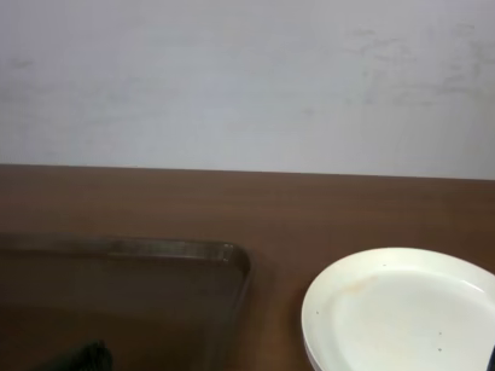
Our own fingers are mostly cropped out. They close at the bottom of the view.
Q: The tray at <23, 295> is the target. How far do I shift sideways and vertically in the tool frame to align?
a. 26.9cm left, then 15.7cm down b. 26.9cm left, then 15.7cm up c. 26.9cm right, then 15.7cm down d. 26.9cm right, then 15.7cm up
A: a.
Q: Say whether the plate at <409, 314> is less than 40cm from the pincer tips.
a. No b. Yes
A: b.
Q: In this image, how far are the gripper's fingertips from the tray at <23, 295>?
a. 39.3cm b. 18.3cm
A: a.
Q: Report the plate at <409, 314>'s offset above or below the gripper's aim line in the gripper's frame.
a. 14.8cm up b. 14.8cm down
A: b.
